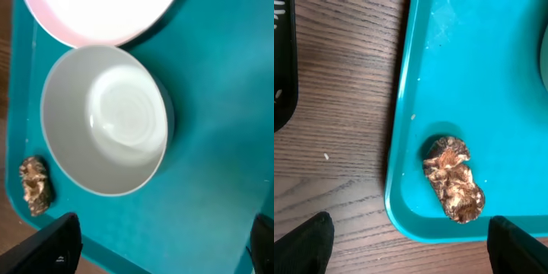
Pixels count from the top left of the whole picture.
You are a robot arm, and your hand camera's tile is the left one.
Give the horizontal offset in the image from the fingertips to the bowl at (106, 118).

Left 2.3 inches.

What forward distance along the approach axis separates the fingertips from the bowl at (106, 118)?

6.0 inches.

